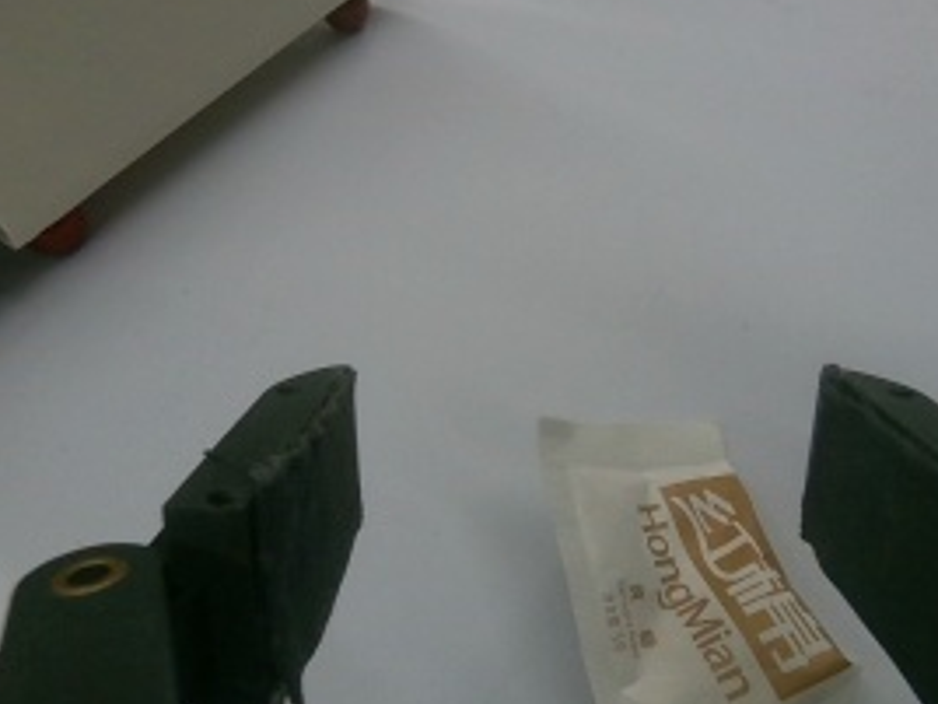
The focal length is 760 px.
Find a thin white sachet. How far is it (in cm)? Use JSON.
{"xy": [719, 667], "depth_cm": 12.0}
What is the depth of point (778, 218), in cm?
19.7
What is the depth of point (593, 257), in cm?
19.4
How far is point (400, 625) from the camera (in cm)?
14.4
